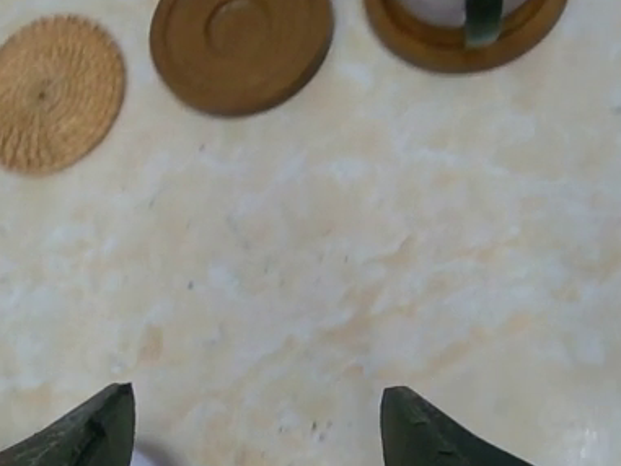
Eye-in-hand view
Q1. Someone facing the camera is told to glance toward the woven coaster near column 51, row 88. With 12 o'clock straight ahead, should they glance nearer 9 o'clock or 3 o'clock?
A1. 3 o'clock

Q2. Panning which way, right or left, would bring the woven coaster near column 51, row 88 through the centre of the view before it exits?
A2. left

